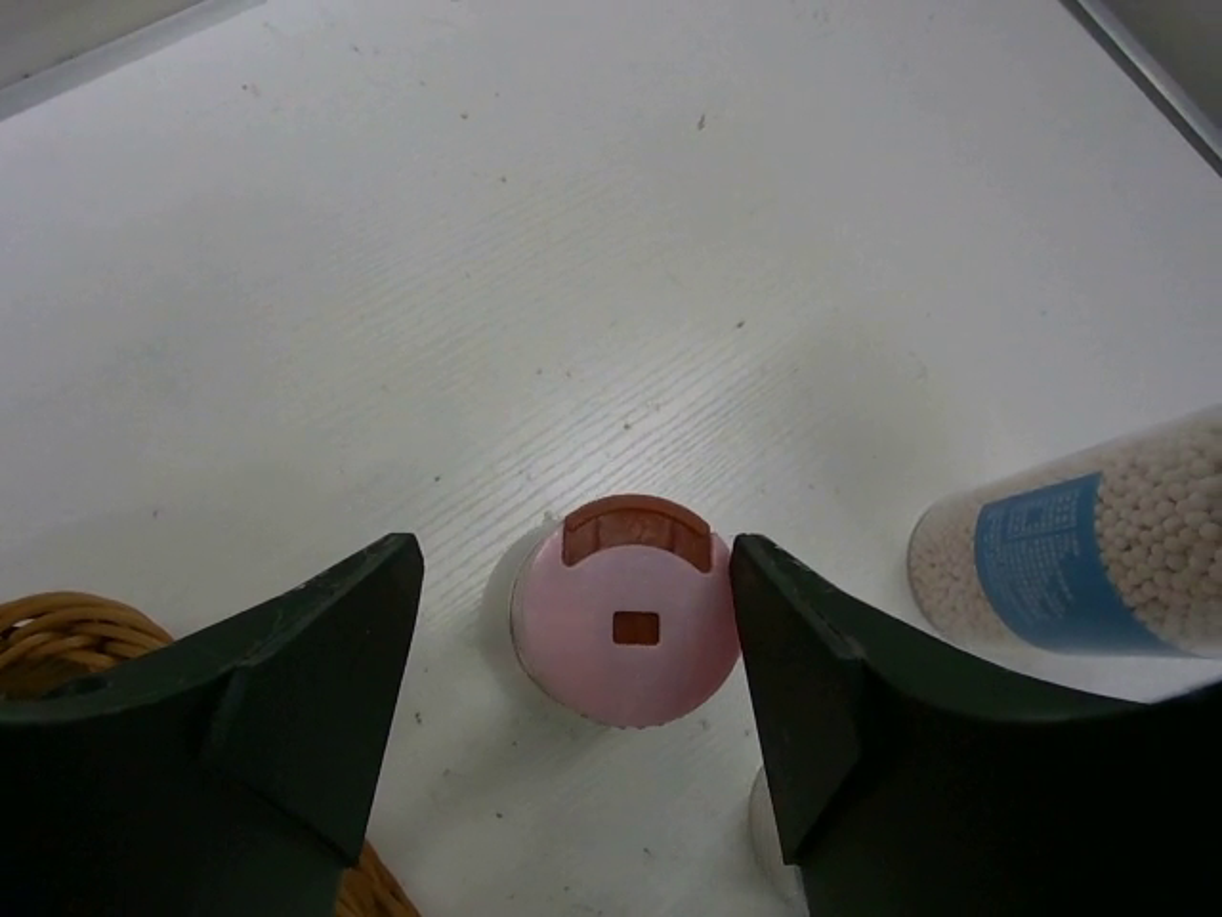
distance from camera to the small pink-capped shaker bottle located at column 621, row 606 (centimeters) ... 14.0
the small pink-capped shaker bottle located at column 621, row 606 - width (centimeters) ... 4.2
